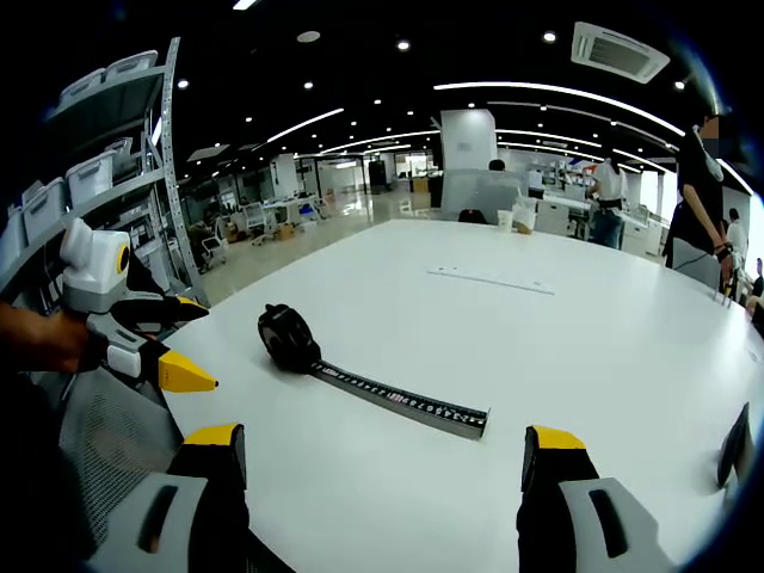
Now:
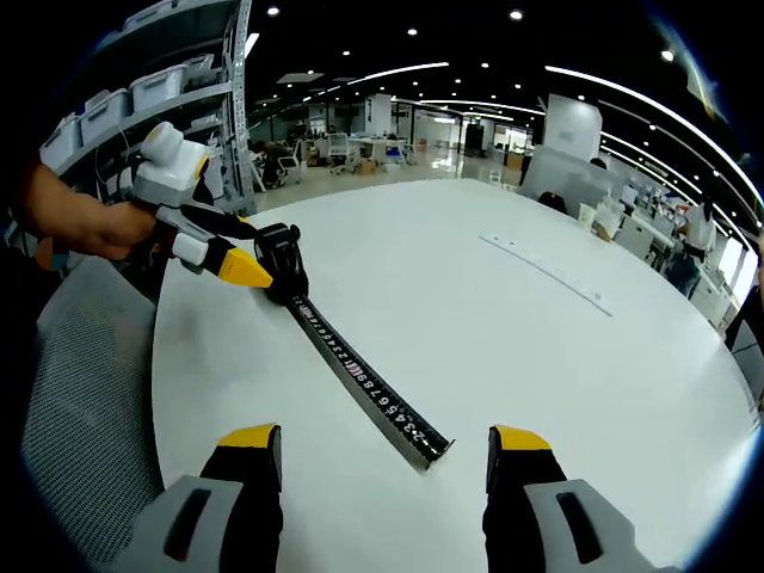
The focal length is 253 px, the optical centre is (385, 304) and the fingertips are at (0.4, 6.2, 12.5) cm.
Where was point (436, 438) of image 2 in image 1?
[477, 414]
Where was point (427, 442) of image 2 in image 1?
[473, 419]
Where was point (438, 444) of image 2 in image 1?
[480, 417]
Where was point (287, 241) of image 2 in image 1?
[297, 319]
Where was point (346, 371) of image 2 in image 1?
[391, 402]
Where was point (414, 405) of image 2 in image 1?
[448, 404]
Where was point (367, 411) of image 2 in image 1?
[419, 420]
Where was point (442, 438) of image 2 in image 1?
[481, 412]
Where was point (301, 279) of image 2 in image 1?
[313, 348]
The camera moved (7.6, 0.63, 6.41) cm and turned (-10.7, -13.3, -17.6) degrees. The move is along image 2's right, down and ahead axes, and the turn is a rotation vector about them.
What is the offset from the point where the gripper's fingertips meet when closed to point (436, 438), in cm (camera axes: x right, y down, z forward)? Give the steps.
Match in image 1: (477, 414)
Lens distortion: noticeable, but triangulation still works here
With the camera's turn undone = (477, 414) rotated by (10.7, 13.3, 17.6) degrees = (507, 402)
Shift in x = 507 − 436 = 71 px
Pixels from centre = 507 − 385 = 122 px
Depth = (focal length × move right − pixels from centre × move ahead) / shift = (253 × 7.6 − 122 × 6.41) / 71 = (1922.8 − 782.02) / 71 = 1140.78 / 71 = 16.1 cm
Right of the camera ≈ 3.7 cm
Down from the camera ≈ 9.6 cm
From the fingertips = (right, down, depth) − fingertips = (3.7, 9.6, 16.1) − (0.4, 6.2, 12.5) = (3.3, 3.4, 3.6) cm
Is that point where the fingertips would close? no
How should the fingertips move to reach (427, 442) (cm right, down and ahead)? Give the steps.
Match in image 1: (473, 419)
Lens distortion: noticeable, but triangulation still works here
With the camera's turn undone = (473, 419) rotated by (10.7, 13.3, 17.6) degrees = (500, 404)
Shift in x = 500 − 427 = 73 px
Pixels from centre = 500 − 385 = 115 px
Depth = (focal length × move right − pixels from centre × move ahead) / shift = (253 × 7.6 − 115 × 6.41) / 73 = (1922.8 − 737.15) / 73 = 1185.65 / 73 = 16.2 cm
Right of the camera ≈ 3.1 cm
Down from the camera ≈ 10.0 cm
From the fingertips = (right, down, depth) − fingertips = (3.1, 10.0, 16.2) − (0.4, 6.2, 12.5) = (2.7, 3.8, 3.7) cm
Is that point where the fingertips would close? no
